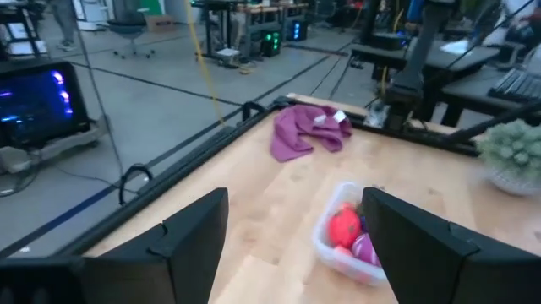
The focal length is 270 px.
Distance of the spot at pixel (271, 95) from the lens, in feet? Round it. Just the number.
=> 11
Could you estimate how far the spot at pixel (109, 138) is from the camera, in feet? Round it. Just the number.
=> 7
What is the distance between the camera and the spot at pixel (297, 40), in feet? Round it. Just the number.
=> 18
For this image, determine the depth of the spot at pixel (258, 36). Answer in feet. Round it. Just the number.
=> 15
